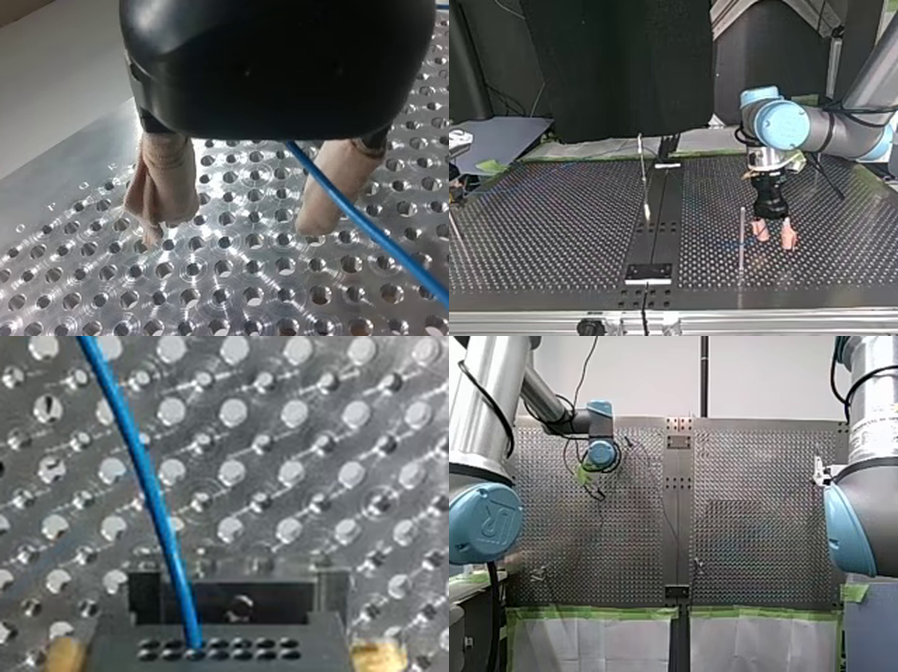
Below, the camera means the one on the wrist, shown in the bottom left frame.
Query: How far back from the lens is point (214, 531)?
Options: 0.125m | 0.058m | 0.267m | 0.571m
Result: 0.267m
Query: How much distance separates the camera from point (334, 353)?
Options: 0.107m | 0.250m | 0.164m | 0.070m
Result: 0.250m
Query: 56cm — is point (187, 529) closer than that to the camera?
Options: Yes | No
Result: Yes
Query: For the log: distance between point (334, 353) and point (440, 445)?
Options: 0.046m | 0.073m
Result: 0.046m
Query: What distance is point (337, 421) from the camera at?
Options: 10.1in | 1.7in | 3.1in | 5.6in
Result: 10.1in
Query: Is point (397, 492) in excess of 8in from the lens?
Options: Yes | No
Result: Yes
